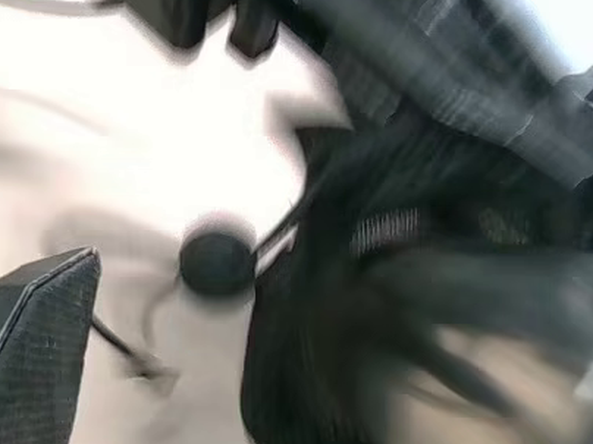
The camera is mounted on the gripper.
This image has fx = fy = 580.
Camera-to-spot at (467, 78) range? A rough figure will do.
4 in
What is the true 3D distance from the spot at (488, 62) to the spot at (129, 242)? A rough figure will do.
7 in
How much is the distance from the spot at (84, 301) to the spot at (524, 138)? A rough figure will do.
3 in
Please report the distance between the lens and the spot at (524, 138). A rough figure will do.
4 in
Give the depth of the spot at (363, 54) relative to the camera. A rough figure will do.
4 in
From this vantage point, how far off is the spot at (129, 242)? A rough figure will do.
9 in
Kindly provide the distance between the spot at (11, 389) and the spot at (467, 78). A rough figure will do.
3 in
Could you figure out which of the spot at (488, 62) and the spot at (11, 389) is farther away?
the spot at (488, 62)
